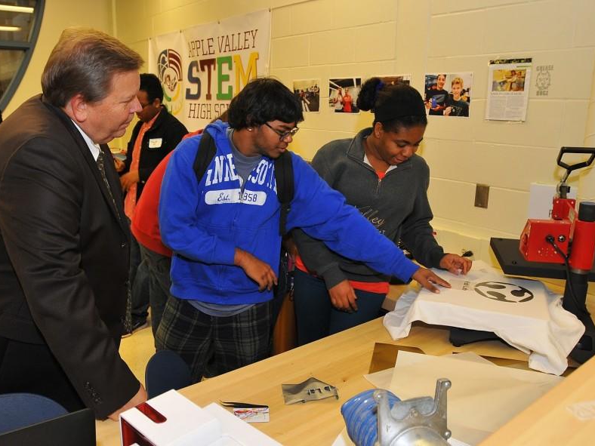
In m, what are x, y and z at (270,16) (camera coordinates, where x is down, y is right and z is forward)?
(-1.37, -0.18, 3.42)

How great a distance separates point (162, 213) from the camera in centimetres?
153

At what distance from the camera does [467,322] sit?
1.41 metres

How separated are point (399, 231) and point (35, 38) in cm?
483

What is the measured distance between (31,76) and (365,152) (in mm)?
4655

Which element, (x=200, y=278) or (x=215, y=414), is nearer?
(x=215, y=414)

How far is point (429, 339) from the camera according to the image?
4.89 feet

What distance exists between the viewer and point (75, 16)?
5331 millimetres

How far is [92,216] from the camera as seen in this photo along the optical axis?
3.58ft

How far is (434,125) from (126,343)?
2.14 m

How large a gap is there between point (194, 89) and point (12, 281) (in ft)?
11.0

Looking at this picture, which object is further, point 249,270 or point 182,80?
point 182,80

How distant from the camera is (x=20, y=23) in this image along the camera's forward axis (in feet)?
17.1

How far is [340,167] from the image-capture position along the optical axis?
1.83 meters

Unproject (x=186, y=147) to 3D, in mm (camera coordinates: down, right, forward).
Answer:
(-227, -336, 1546)

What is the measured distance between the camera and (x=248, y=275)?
5.04 feet

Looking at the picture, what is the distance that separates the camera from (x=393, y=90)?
5.84 ft

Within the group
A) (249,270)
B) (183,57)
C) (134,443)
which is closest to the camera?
(134,443)

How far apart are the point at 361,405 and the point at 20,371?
88cm

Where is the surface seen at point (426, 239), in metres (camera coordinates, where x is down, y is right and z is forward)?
(0.06, 0.47, 1.89)

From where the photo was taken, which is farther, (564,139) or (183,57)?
(183,57)

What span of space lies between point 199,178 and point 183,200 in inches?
3.2

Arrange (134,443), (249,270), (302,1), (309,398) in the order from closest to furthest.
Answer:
(134,443), (309,398), (249,270), (302,1)
